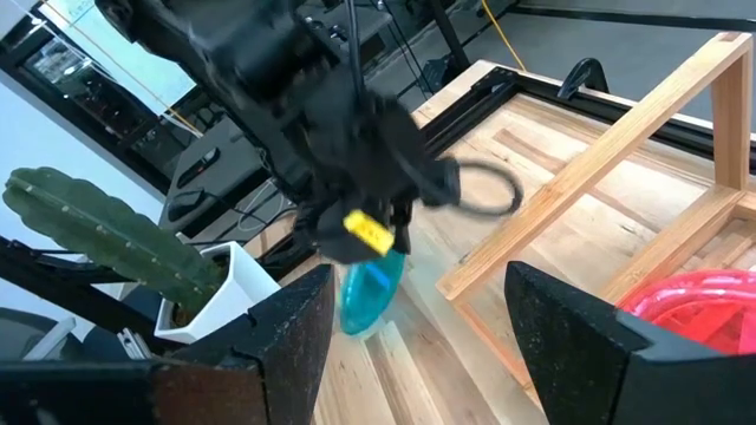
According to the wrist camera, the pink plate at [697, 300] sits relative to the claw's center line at 114 mm down.
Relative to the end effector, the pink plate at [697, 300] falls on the right.
